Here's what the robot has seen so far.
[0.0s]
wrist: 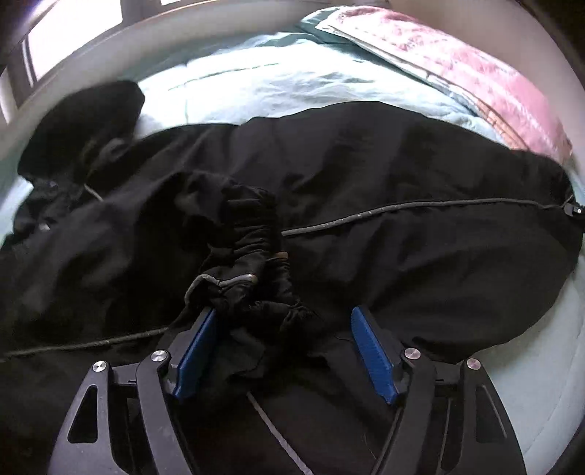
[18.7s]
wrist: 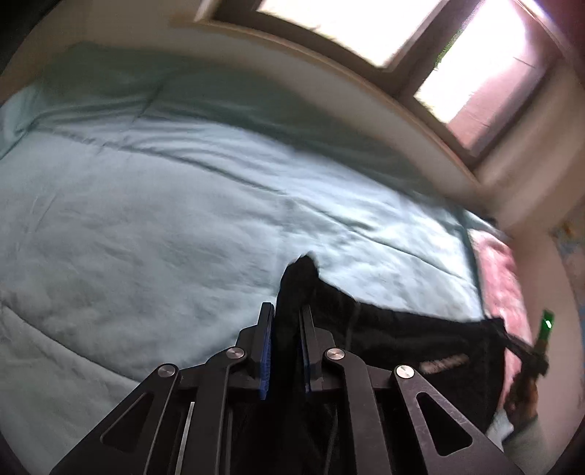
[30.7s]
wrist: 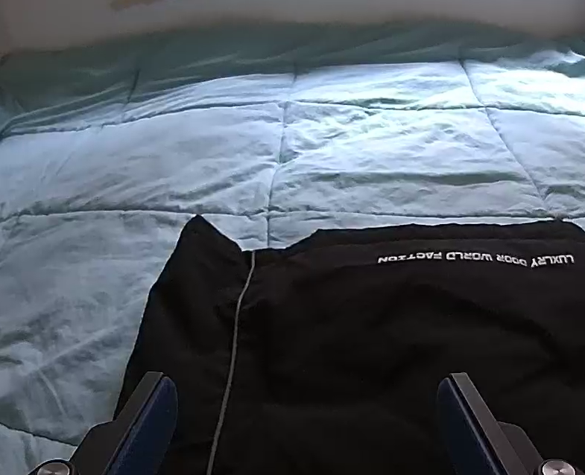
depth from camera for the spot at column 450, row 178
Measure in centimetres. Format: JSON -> {"result_cm": 61.4}
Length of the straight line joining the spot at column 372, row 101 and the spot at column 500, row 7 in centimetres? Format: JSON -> {"result_cm": 51.2}
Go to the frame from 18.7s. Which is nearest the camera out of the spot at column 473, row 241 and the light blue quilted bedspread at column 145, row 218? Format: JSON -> {"result": "light blue quilted bedspread at column 145, row 218"}
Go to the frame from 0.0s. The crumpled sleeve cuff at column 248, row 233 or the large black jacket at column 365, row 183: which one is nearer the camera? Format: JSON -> {"result": "crumpled sleeve cuff"}
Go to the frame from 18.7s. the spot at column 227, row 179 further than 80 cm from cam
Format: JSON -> {"result": false}
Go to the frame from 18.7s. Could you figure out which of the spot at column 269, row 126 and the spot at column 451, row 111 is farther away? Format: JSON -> {"result": "spot at column 451, row 111"}
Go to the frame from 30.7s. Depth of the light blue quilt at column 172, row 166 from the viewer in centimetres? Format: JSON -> {"result_cm": 67.8}
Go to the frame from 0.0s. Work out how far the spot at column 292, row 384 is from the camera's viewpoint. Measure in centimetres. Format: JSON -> {"result_cm": 10.2}
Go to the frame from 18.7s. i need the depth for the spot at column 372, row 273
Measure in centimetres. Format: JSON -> {"result_cm": 43.3}
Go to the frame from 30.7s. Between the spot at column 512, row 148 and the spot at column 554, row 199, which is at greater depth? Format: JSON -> {"result": "spot at column 512, row 148"}
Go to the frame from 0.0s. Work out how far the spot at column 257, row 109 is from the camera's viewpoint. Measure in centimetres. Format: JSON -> {"result_cm": 24.5}
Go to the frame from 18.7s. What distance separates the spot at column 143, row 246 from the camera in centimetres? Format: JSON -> {"result_cm": 24.9}
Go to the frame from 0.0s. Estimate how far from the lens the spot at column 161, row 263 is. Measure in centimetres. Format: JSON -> {"result_cm": 12.0}
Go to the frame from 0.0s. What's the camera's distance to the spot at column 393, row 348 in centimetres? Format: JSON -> {"result_cm": 7.5}
